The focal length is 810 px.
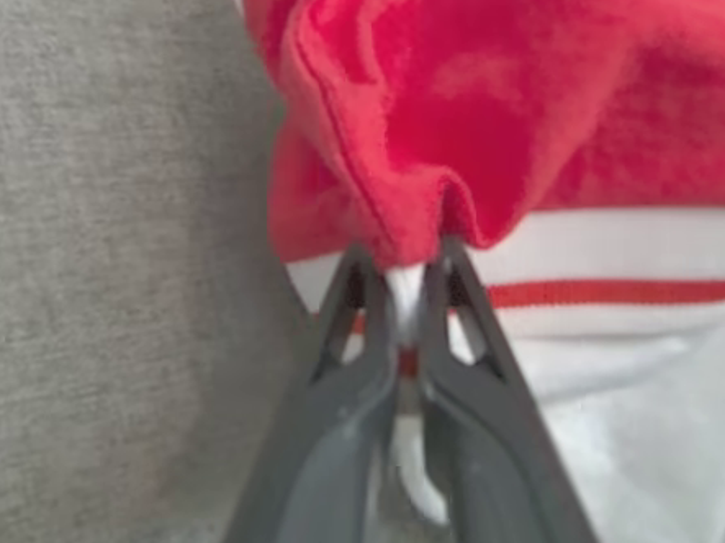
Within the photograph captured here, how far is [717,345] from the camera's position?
130 millimetres

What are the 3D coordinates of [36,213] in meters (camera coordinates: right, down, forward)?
(-0.047, -0.009, 0.119)

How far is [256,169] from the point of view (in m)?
0.144

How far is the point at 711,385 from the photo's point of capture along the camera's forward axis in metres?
0.130

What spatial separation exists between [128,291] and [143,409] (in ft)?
0.057

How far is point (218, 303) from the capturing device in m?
0.132

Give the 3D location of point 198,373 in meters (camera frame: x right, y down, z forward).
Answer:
(-0.025, 0.015, 0.127)

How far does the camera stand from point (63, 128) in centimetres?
12.4

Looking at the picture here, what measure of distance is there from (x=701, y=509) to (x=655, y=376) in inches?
0.88

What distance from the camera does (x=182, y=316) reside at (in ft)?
0.419

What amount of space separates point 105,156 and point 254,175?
27mm

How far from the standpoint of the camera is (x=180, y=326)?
5.00 inches

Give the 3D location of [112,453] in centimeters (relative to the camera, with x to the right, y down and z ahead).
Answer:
(-3.4, 2.4, 11.6)

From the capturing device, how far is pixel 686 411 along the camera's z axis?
13.0cm

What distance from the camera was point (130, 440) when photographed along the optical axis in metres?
0.118
